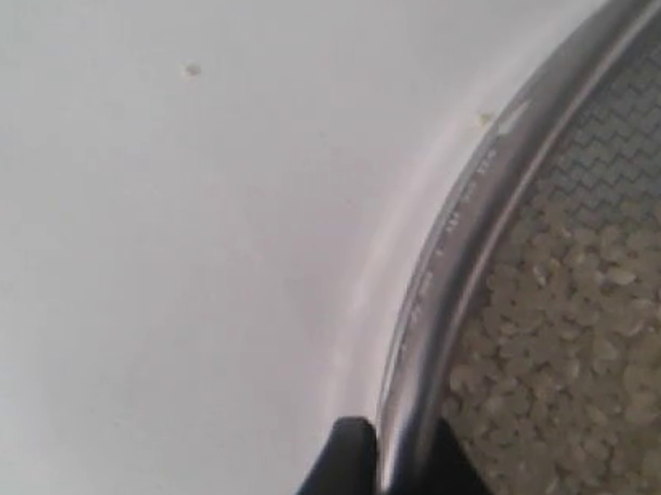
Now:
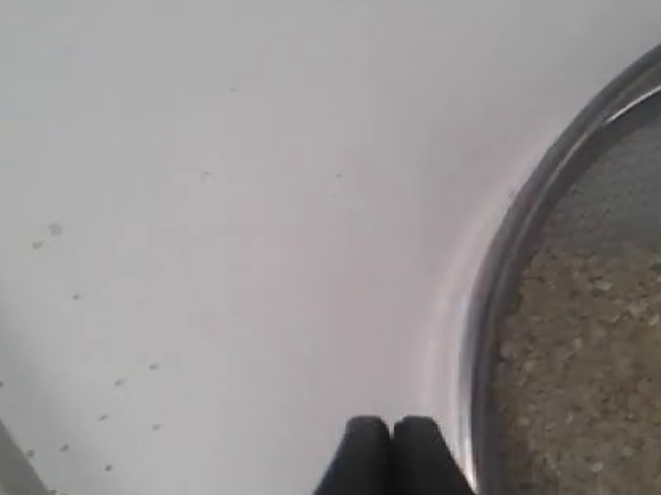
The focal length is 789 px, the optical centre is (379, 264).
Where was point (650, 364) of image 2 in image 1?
out of view
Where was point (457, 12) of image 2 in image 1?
out of view
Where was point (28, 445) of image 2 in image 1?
out of view
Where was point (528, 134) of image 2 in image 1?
[513, 12]
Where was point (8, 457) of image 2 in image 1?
out of view
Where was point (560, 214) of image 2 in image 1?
[560, 155]
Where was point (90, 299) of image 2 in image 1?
out of view
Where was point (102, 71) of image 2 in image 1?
out of view
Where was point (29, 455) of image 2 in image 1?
out of view
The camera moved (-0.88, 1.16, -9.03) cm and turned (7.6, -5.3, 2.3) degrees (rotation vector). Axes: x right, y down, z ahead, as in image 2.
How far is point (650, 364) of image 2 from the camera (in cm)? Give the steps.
Match in image 1: out of view, so can't triangulate
Depth ≈ 21.7 cm
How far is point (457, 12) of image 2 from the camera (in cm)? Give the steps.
Match in image 1: out of view, so can't triangulate
Depth ≈ 22.9 cm
